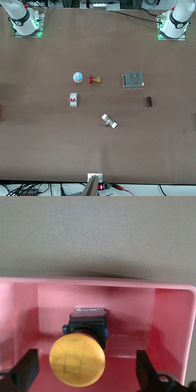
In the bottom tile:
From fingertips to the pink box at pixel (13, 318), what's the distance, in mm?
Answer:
74
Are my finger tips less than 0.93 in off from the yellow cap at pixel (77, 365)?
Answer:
No.
